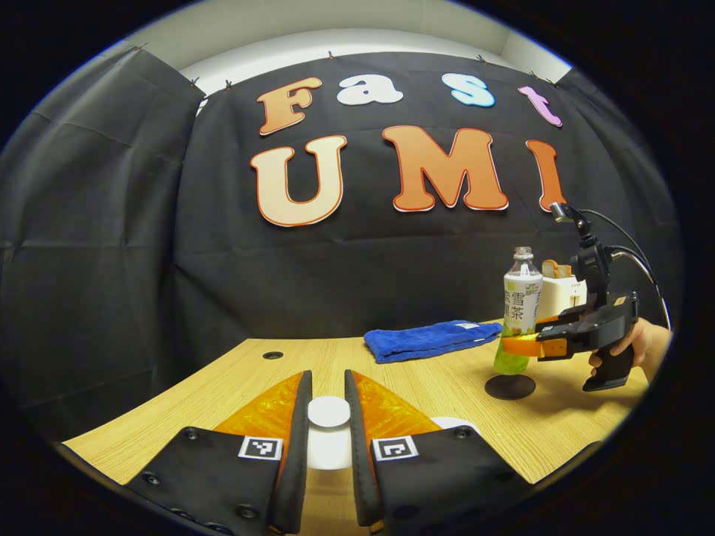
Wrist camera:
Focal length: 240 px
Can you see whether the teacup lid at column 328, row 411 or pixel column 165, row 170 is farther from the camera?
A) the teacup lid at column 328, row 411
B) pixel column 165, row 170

B)

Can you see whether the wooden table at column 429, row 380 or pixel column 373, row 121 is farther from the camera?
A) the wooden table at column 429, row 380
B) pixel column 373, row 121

B)

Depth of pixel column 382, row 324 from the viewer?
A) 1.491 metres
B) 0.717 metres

B)

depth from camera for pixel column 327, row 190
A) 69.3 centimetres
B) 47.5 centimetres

A)

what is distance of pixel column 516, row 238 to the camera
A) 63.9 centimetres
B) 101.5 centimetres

A)

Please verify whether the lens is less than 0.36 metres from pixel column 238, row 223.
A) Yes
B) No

B)

